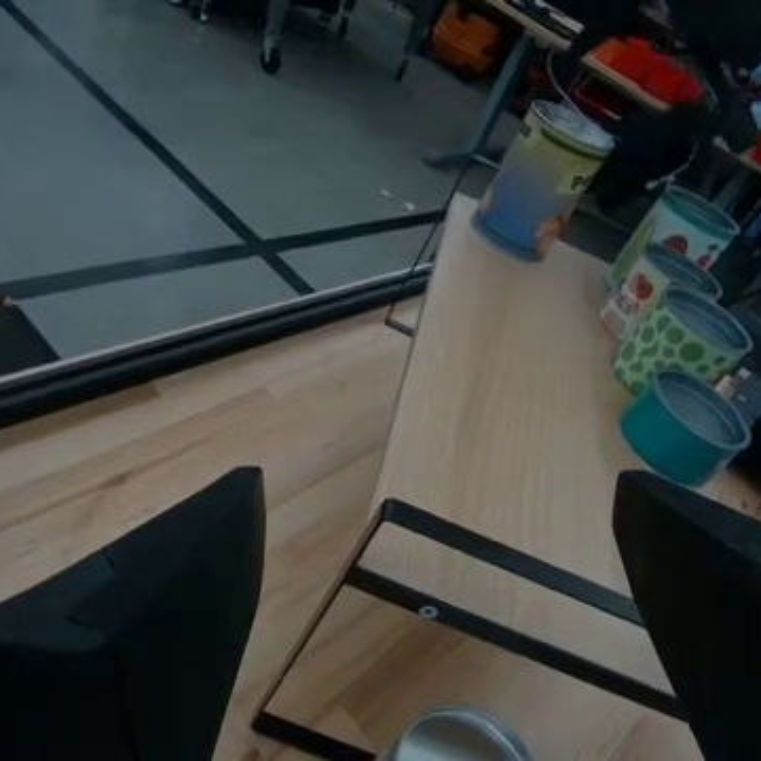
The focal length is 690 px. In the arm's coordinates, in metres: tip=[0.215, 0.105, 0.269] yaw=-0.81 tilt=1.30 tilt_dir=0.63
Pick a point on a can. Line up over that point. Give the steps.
Can: at (561, 146)
Where the gripper would land: below the image
Error right in the image ~ 0.127 m
Error up in the image ~ 0.396 m
Image right, in the arm's axes = (cos(yaw), sin(yaw)) = (cos(-0.81), sin(-0.81)) = (0.689, -0.724)
Image up, in the arm's axes = (-sin(yaw), cos(yaw)) = (0.724, 0.689)
Move = error right * image right + error up * image up = 0.127 * (0.689, -0.724) + 0.396 * (0.724, 0.689) = (0.374, 0.181) m
New position = tip + move = (0.215, 0.105) + (0.374, 0.181) = (0.589, 0.286) m
Distance to move = sqrt(0.374**2 + 0.181**2) = 0.415 m
Lined up before moving (within 0.02 m)? 0.415 >= 0.02, so no
